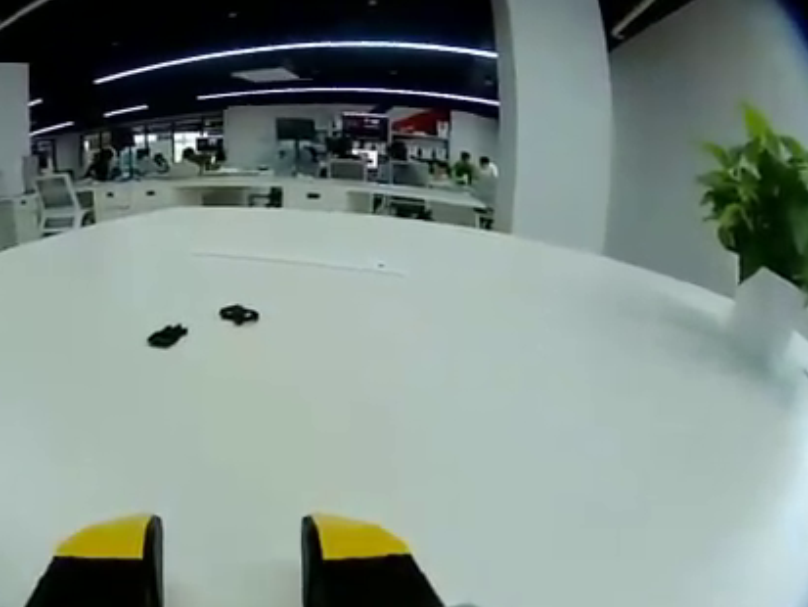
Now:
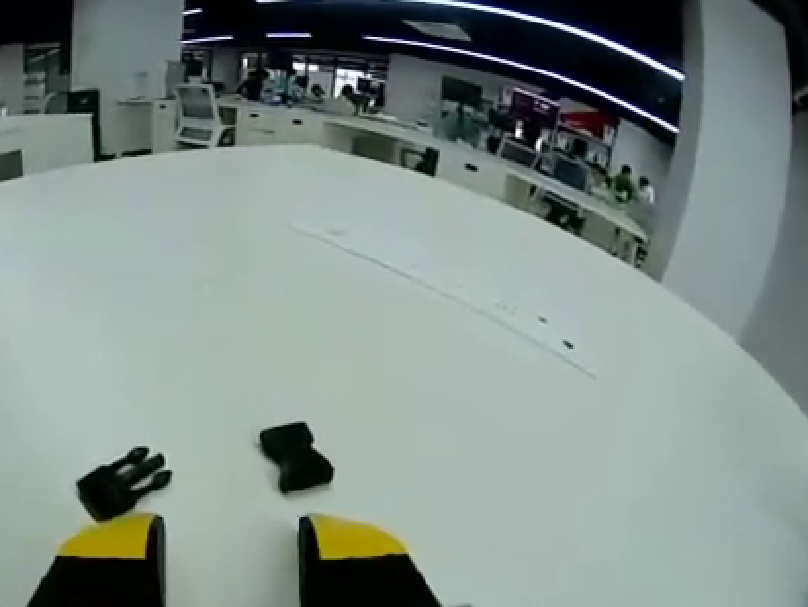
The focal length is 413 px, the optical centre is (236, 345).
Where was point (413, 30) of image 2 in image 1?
[243, 80]
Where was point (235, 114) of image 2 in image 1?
[92, 197]
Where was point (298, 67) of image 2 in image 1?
[138, 140]
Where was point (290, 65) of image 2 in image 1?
[131, 140]
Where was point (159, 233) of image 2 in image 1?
[108, 270]
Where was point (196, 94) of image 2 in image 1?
[52, 185]
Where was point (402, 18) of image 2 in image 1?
[230, 72]
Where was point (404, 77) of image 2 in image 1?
[239, 128]
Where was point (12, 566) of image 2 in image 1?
[131, 375]
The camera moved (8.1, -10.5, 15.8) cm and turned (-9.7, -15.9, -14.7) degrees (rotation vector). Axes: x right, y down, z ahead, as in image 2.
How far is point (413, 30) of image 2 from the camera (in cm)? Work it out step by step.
Same point in image 1: (243, 80)
Lens distortion: too large to triangulate
Estimated depth ≈ 373.6 cm
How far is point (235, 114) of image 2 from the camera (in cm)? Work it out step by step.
Same point in image 1: (92, 197)
Lens distortion: too large to triangulate
Estimated depth ≈ 285.7 cm
